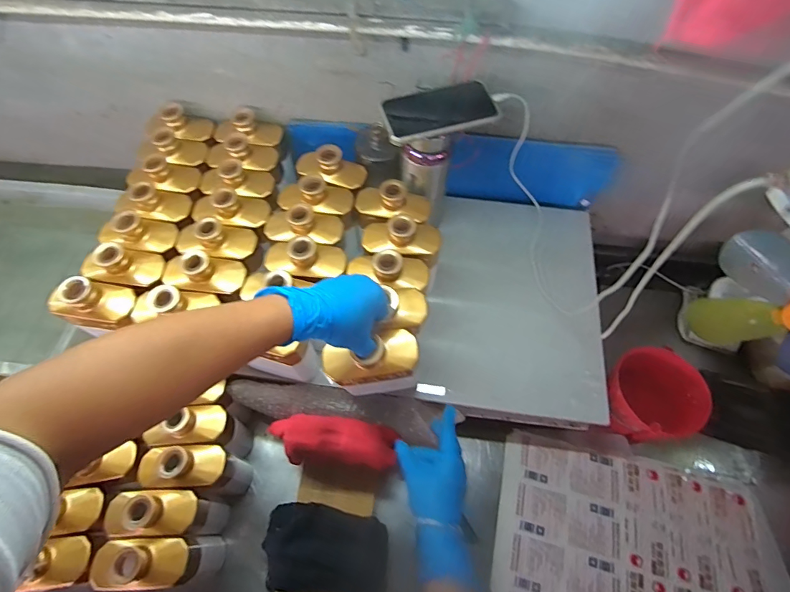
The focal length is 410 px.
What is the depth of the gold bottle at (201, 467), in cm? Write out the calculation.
Opposite edges: (138, 463), (253, 474)
True span ≈ 17.0 cm
Apparent span = sqrt((253 - 138)^2 + (474 - 463)^2) = 116 px
Depth = focal length * true span / apparent span = 410 * 17.0 / 116 = 60.1 cm
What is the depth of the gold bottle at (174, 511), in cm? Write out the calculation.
Opposite edges: (104, 514), (230, 511)
True span ≈ 17.7 cm
Apparent span = sqrt((230 - 104)^2 + (514 - 511)^2) = 126 px
Depth = focal length * true span / apparent span = 410 * 17.7 / 126 = 57.6 cm
